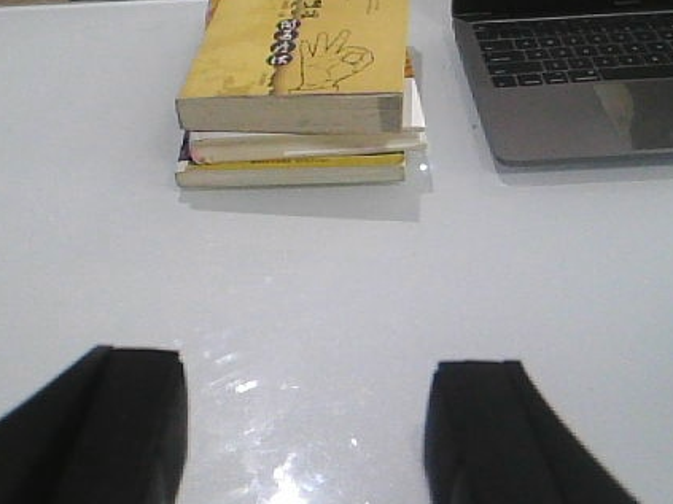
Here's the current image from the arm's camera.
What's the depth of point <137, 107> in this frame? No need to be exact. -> Around 60 cm.
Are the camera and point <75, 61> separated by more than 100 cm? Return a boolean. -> False
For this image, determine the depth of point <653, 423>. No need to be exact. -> Around 38 cm.
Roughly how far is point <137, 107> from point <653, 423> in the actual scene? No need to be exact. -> Around 43 cm.
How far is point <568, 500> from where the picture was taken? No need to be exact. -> Around 8 cm.
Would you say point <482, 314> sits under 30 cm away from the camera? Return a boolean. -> False
